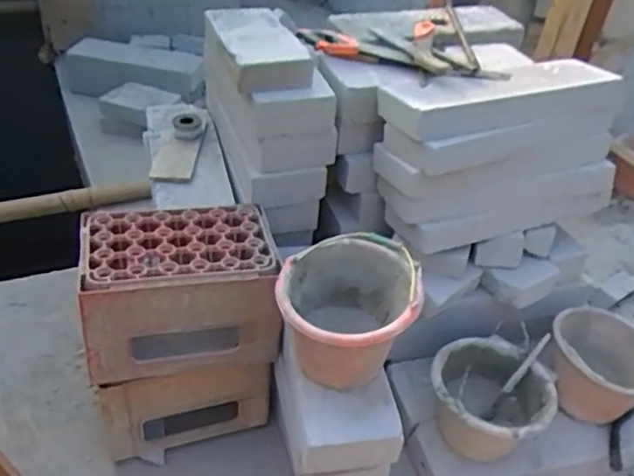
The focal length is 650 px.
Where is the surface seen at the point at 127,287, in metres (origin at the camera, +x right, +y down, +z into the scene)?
(-0.400, 0.104, 1.366)

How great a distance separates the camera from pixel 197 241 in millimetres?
1510

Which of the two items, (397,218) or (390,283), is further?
(397,218)

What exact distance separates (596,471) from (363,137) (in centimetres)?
109.5

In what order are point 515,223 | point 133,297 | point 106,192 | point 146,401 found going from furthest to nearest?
point 106,192, point 515,223, point 146,401, point 133,297

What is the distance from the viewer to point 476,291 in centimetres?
181.9

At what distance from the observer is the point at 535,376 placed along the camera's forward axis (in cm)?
166.0

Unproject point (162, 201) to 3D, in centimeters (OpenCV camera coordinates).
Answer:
(-42.1, -9.9, 176.1)

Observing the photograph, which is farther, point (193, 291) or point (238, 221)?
point (238, 221)

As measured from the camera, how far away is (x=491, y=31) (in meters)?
2.085

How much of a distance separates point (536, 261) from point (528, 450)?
51.1 centimetres

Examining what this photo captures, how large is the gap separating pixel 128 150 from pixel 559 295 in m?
1.891

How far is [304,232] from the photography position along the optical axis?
70.86 inches

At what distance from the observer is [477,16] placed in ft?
6.880

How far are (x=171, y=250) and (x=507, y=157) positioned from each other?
0.858 meters

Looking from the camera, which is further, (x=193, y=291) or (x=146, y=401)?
(x=146, y=401)

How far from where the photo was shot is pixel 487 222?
168.3 cm

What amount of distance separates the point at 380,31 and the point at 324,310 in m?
0.986

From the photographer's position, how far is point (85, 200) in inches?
99.38

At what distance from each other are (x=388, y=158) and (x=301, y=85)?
288 millimetres

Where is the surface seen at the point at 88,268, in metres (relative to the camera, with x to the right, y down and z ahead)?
(-0.508, 0.067, 1.444)

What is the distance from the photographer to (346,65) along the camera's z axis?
1.712 m

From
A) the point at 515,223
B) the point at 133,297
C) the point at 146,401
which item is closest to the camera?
the point at 133,297
